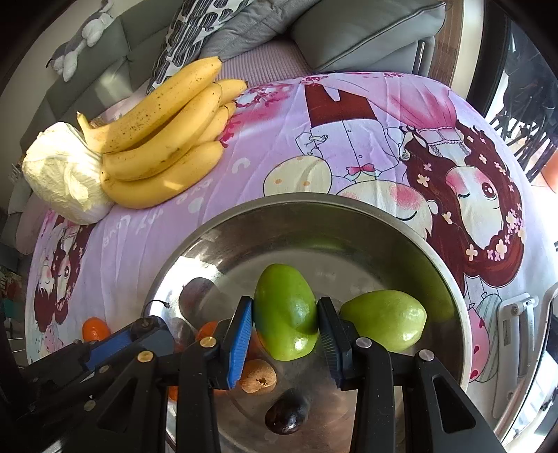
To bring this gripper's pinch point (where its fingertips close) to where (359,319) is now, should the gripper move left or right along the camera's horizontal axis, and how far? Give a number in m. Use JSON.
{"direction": "right", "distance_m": 0.042}

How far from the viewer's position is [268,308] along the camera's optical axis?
0.353 feet

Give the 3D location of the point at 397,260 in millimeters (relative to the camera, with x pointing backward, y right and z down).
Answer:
(-128, 76, 9)

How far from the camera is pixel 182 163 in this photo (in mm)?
197

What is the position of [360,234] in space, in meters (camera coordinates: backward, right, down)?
(-0.137, 0.052, -0.007)

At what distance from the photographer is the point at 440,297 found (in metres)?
0.10

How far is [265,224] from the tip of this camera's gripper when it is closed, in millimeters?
58

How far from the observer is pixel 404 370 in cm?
6.4

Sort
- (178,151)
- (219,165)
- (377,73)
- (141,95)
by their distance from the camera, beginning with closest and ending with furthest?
(178,151) → (219,165) → (377,73) → (141,95)

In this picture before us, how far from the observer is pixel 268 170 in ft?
0.63

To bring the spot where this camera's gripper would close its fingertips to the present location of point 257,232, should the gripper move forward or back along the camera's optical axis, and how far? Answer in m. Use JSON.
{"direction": "forward", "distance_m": 0.026}

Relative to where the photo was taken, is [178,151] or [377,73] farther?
[377,73]

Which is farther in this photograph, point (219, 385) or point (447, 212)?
point (447, 212)

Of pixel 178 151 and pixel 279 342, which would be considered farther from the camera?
pixel 178 151

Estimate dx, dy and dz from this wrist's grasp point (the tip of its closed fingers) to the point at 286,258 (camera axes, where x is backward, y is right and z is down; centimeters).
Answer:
(-3.0, 0.2, -2.7)

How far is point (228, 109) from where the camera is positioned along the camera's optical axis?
22.6 cm

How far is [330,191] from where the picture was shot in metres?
0.17

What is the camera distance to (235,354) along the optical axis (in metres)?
0.07

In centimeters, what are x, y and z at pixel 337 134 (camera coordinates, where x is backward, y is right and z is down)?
(-19.6, 5.6, -11.6)

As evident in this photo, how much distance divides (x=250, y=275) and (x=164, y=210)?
131 mm

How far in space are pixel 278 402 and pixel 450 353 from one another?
116 mm

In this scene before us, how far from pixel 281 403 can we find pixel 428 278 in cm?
12.3

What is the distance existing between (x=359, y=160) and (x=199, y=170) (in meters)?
0.16

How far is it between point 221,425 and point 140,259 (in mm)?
177

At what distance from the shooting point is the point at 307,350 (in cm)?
10.6

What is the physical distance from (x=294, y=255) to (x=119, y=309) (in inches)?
7.67

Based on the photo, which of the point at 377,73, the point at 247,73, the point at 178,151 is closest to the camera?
the point at 178,151
